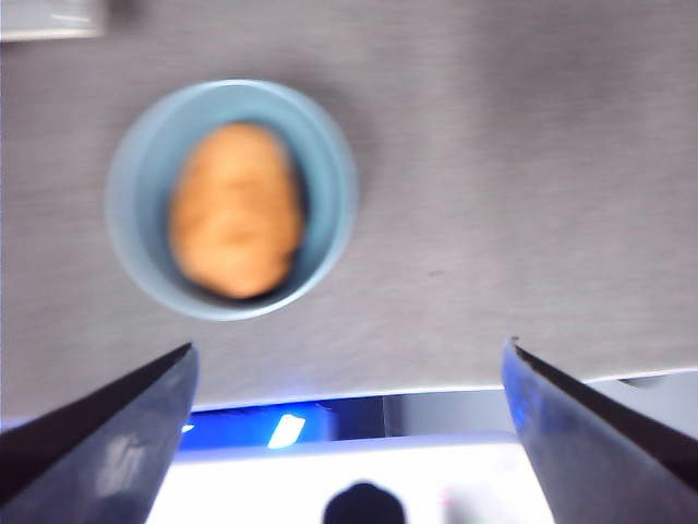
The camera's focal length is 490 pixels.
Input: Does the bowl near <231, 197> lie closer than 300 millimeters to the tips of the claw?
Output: Yes.
